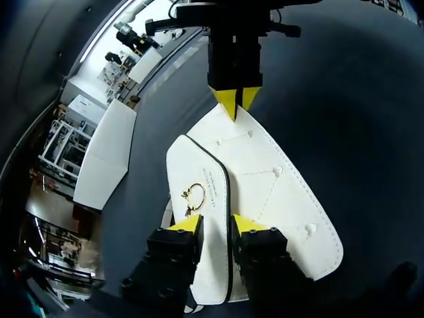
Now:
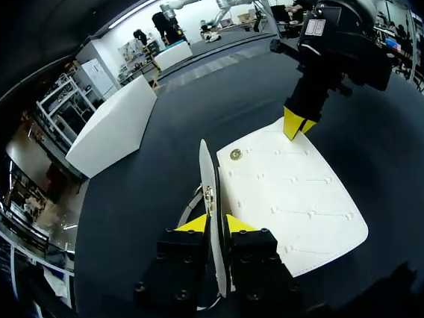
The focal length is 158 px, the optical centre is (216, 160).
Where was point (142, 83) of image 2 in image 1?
[117, 105]
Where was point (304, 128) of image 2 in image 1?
[246, 100]
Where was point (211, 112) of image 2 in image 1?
[177, 112]
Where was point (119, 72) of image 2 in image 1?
[107, 98]
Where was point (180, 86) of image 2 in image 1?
[153, 94]
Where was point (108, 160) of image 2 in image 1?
[108, 189]
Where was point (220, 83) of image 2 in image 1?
[184, 79]
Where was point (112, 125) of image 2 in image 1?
[96, 159]
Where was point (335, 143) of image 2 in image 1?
[309, 101]
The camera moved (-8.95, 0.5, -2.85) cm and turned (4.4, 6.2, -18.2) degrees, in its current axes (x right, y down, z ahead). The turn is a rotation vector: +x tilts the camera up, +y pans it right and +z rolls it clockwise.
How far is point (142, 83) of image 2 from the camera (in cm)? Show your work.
Same point in image 1: (117, 105)
Lens distortion: too large to triangulate
Depth ≈ 58.3 cm
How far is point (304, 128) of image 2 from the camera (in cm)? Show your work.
Same point in image 1: (246, 100)
Lens distortion: too large to triangulate
Depth ≈ 18.7 cm
